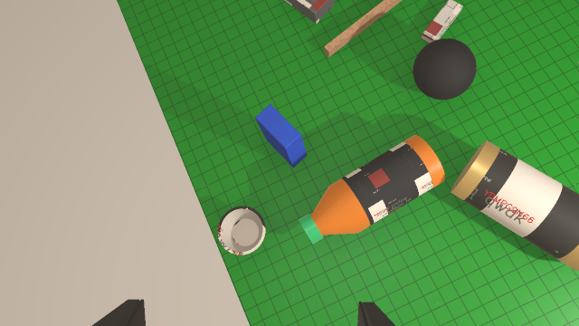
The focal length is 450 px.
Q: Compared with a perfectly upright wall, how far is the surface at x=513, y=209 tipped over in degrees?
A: 46 deg.
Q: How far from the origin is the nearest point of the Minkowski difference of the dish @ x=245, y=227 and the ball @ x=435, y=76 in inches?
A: 8.9 in.
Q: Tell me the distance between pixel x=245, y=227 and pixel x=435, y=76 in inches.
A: 10.4 in.
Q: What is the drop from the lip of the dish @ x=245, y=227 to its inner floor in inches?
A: 0.8 in.
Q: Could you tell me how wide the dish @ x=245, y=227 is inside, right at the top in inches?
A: 1.8 in.
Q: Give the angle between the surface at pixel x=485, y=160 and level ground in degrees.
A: 4 deg.
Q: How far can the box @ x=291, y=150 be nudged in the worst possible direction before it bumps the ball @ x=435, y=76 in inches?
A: 5.7 in.
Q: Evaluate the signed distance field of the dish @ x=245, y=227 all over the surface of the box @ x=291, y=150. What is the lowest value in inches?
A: 2.6 in.
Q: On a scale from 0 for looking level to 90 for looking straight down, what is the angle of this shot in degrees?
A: 73 deg.
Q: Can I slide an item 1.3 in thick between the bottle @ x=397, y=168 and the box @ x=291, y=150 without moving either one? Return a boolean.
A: True
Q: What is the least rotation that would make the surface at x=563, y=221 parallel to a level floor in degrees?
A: 17 deg.
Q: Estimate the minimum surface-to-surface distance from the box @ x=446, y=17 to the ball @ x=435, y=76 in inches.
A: 0.8 in.
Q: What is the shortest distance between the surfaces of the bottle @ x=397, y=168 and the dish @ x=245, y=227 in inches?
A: 1.5 in.
